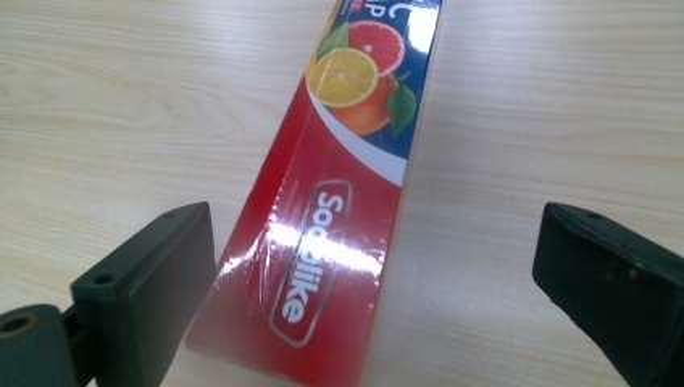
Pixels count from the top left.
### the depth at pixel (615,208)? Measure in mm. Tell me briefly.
From where the picture was taken, pixel (615,208) is about 162 mm away.

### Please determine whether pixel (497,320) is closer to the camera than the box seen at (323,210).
No

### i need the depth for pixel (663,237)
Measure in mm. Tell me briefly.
From where the picture was taken, pixel (663,237) is about 153 mm away.

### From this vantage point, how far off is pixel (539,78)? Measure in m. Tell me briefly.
The estimated depth of pixel (539,78) from the camera is 0.201 m.

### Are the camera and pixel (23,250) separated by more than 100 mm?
Yes

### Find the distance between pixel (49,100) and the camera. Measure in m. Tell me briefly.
The depth of pixel (49,100) is 0.232 m.

